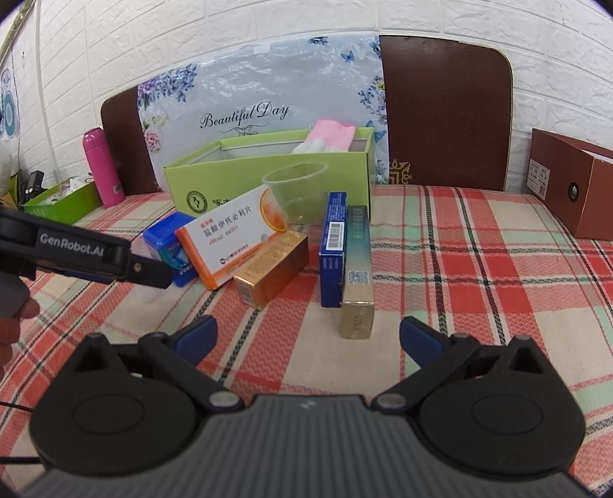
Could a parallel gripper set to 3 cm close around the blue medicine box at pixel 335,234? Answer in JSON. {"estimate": true}
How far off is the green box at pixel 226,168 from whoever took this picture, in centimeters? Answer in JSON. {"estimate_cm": 32.9}
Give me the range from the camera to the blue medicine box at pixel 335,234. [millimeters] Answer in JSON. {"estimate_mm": 224}
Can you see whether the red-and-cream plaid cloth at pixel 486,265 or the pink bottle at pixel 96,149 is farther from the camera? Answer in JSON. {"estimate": "pink bottle"}
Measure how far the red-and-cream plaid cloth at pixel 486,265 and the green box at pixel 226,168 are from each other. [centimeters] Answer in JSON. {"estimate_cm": 31.3}
